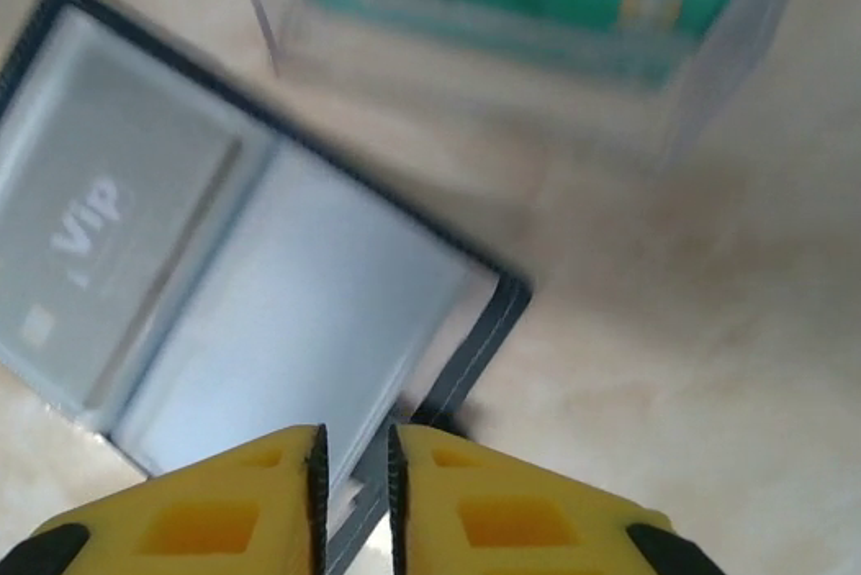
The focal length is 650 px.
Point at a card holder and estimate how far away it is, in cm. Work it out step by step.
Position in the image: (161, 251)
Opposite edges: (93, 430), (299, 128)
Size in the image = sqrt((299 - 93)^2 + (430 - 128)^2) = 366 px
Physical size ≈ 9.9 cm
Depth = focal length * physical size / size in the image = 650 * 9.9 / 366 = 17.6 cm
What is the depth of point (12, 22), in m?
0.19
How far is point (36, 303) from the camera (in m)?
0.18
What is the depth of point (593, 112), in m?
0.16
